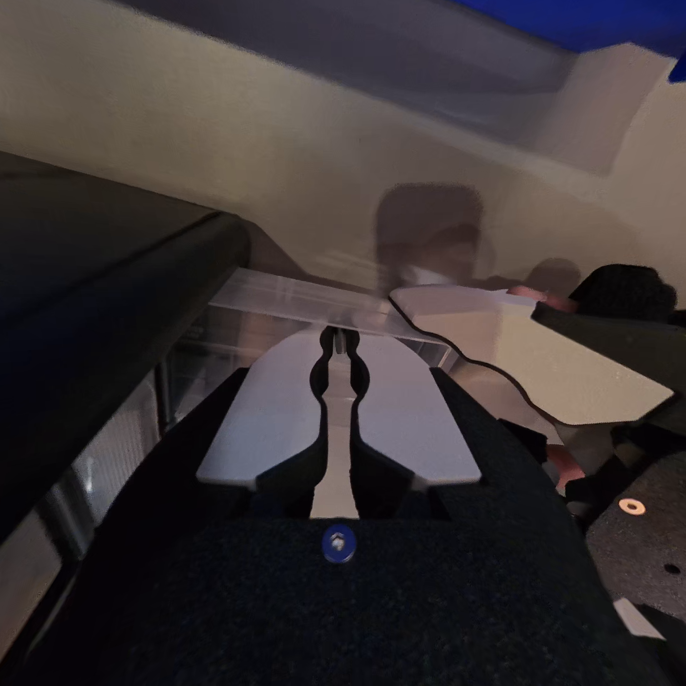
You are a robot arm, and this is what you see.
Now determine: the cream wall at x=185, y=111 or the dark cabinet at x=93, y=278, which is farther from the camera?
The cream wall

At what distance from the camera does the spot at pixel x=95, y=38 appear? Use m. No need to be exact.
Roughly 0.10 meters

Let me know whether the spot at pixel x=317, y=234 is farther from the camera than 0.1 meters.
Yes

At what distance from the camera does the spot at pixel x=397, y=185 appear? Use m. No need to be exact.
Roughly 0.13 meters

Measure how far the cream wall at x=185, y=111 and the dark cabinet at x=93, y=278 are from each other. Use m. No need to be exact.
Roughly 0.10 meters

